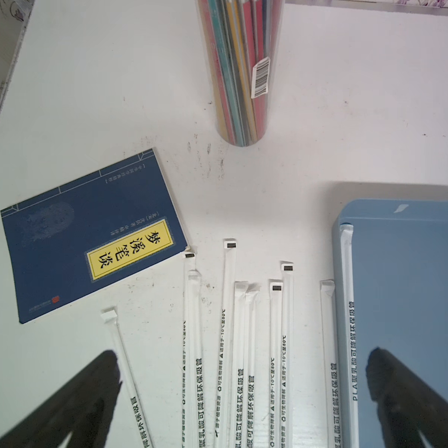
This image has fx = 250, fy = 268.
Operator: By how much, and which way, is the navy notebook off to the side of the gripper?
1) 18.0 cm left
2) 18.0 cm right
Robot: 1)
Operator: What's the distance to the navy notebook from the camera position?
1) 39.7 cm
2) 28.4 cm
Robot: 2)
